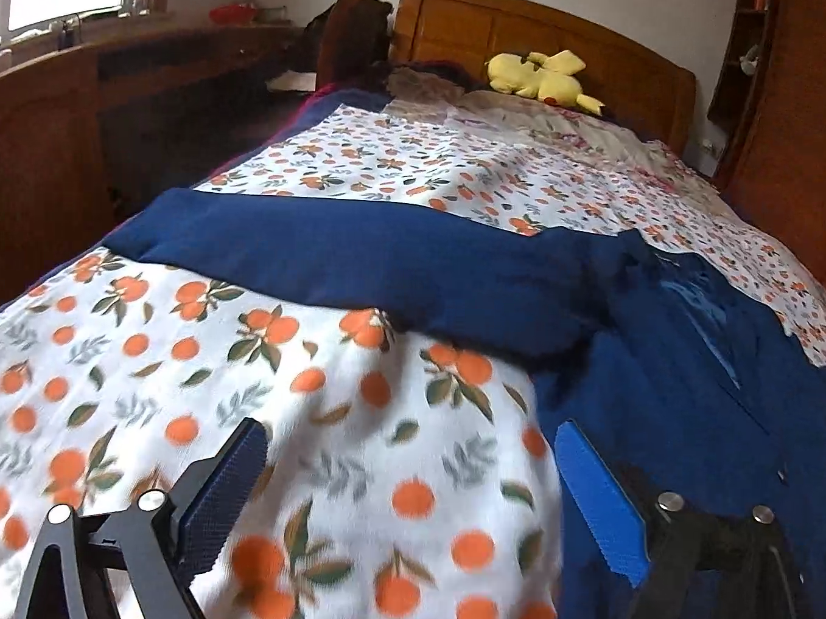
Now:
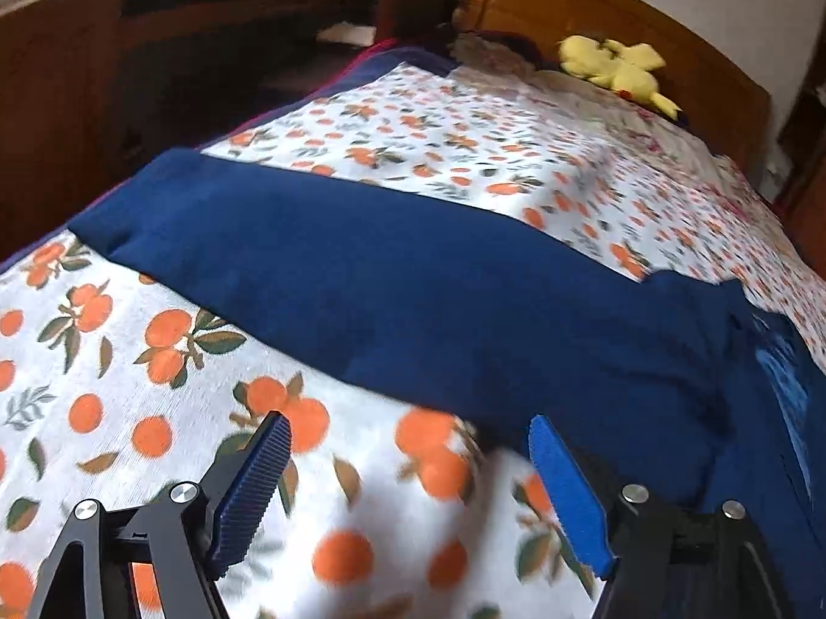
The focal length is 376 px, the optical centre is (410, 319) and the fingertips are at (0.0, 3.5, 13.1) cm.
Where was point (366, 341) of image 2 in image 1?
[319, 281]
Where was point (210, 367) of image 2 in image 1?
[222, 308]
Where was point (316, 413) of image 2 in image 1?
[291, 322]
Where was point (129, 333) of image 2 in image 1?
[164, 298]
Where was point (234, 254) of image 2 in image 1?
[231, 246]
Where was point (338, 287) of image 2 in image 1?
[300, 256]
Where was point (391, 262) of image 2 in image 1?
[334, 238]
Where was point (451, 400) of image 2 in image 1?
[374, 302]
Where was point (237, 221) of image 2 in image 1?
[232, 227]
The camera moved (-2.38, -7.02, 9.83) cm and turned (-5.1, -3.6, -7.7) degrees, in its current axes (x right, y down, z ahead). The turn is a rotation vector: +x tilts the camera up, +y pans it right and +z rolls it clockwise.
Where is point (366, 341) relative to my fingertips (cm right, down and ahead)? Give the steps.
Same point in image 1: (319, 281)
Lens distortion: small
With the camera's turn undone = (319, 281) rotated by (5.1, 3.6, 7.7) degrees = (351, 237)
Shift in y = 237 - 341 = -104 px
Pixels from centre = 237 - 319 = -82 px
Depth = (focal length × move down - pixels from centre × move ahead) / shift = (376 × (-7.02) - (-82) × 9.83) / (-104) = (-2639.52 - (-806.06)) / (-104) = -1833.46 / (-104) = 17.6 cm
Right of the camera = (x - centre x) × depth / focal length = (366 - 410) × 17.6 / 376 = -2.1 cm
Down from the camera = (y - centre y) × depth / focal length = (341 - 319) × 17.6 / 376 = 1.0 cm
From the fingertips = (right, down, depth) - fingertips = (-2.1, 1.0, 17.6) - (0.0, 3.5, 13.1) = (-2.1, -2.5, 4.5) cm
Is that point where the fingertips would close? no
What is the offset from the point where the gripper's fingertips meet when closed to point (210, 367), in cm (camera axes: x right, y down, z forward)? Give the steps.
Same point in image 1: (222, 308)
Lens distortion: too large to triangulate
Estimated depth ≈ 15.5 cm
Right of the camera ≈ -9.3 cm
Down from the camera ≈ 2.2 cm
From the fingertips = (right, down, depth) - fingertips = (-9.3, 2.2, 15.5) - (0.0, 3.5, 13.1) = (-9.3, -1.3, 2.4) cm
Is that point where the fingertips would close? no
